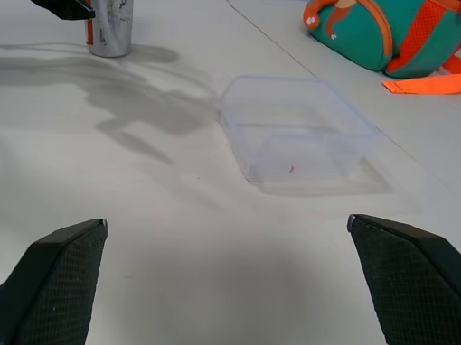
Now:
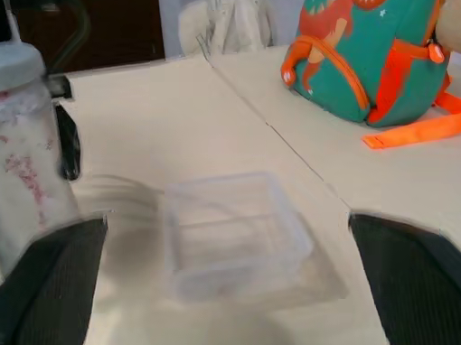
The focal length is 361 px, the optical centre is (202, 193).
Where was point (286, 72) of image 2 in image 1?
[311, 16]
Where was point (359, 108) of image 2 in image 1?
[383, 55]
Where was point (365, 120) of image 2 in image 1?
[383, 69]
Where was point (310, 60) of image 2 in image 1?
[339, 5]
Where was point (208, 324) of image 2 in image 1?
[277, 200]
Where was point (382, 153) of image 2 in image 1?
[401, 97]
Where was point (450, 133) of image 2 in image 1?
[456, 91]
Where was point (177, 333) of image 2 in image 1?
[250, 204]
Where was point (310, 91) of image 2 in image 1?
[333, 36]
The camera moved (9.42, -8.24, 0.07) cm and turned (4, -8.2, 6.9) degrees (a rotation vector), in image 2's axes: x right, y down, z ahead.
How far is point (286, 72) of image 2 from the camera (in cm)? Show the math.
In image 1: (311, 16)
Lens distortion: small
Corrected for the turn = (311, 16) rotated by (-4, 8.2, -6.9) degrees = (344, 23)
Parallax in x = 344 - 286 = 58 px
Pixels from centre = 344 - 202 = 142 px
Depth = (focal length × move right - pixels from centre × move ahead) / parallax = (361 × 9.42 - 142 × 0.07) / 58 = (3400.62 - 9.94) / 58 = 3390.68 / 58 = 58.5 cm
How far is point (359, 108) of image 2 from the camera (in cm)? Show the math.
In image 1: (383, 55)
Lens distortion: small
Corrected for the turn = (383, 55) rotated by (-4, 8.2, -6.9) degrees = (429, 48)
Parallax in x = 429 - 359 = 70 px
Pixels from centre = 429 - 202 = 227 px
Depth = (focal length × move right - pixels from centre × move ahead) / parallax = (361 × 9.42 - 227 × 0.07) / 70 = (3400.62 - 15.89) / 70 = 3384.73 / 70 = 48.4 cm
